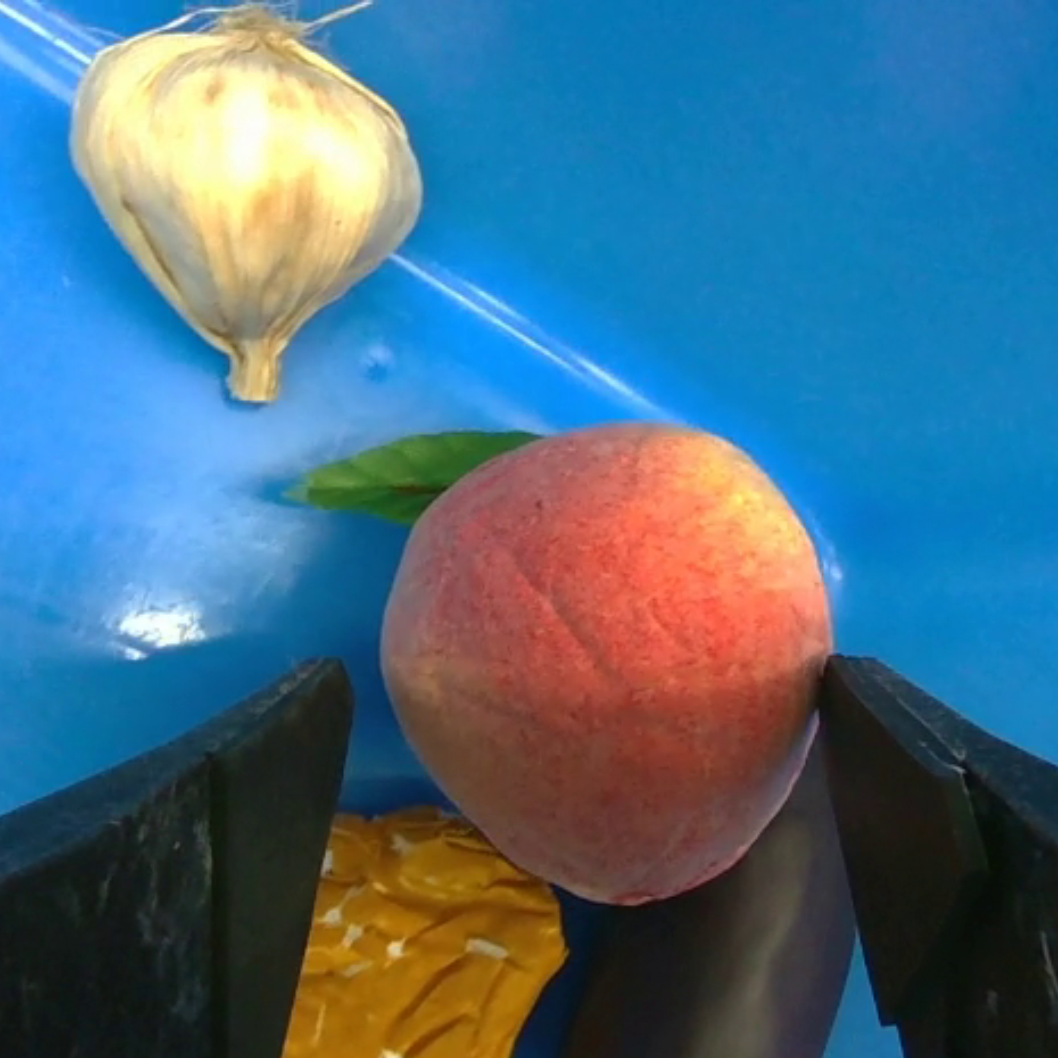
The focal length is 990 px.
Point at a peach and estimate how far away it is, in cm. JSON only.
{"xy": [606, 620], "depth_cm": 12.9}
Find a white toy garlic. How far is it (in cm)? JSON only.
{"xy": [244, 160], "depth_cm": 13.1}
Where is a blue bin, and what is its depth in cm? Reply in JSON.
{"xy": [1009, 251], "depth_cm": 14.8}
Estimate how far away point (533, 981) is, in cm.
17.5
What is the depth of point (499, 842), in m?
0.14
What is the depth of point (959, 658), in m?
0.21
